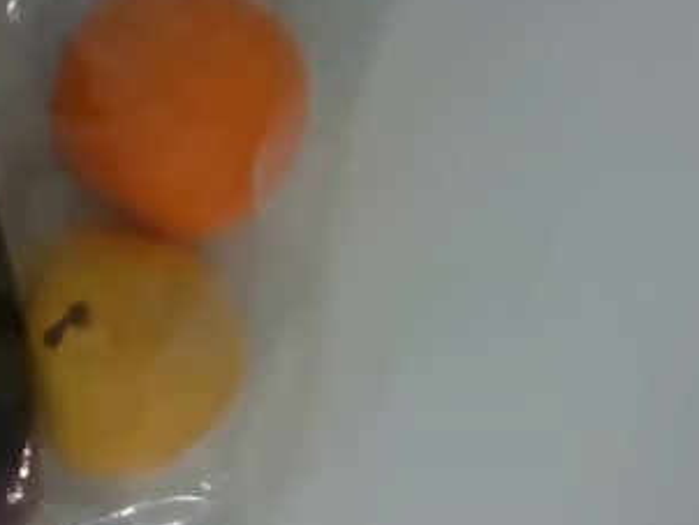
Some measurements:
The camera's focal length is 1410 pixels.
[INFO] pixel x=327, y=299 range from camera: 45.5 cm
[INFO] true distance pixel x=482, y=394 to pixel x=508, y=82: 10.6 cm
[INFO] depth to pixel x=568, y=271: 48.1 cm
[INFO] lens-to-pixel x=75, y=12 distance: 44.2 cm
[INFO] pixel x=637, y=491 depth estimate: 48.0 cm
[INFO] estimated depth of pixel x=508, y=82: 48.0 cm
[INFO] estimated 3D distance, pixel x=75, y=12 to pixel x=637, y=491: 24.3 cm
